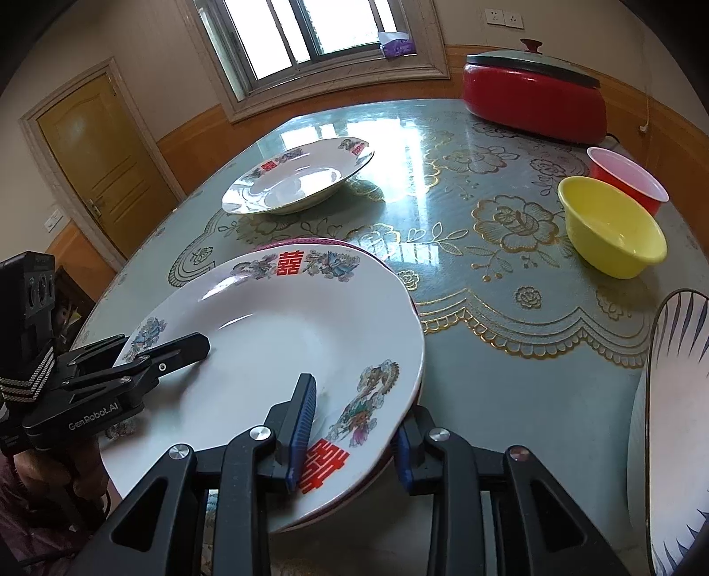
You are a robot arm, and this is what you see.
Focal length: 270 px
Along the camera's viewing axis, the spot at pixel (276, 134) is 64.4 centimetres out.
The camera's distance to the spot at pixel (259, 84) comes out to 127.3 centimetres.
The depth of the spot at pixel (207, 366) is 16.6 centimetres.
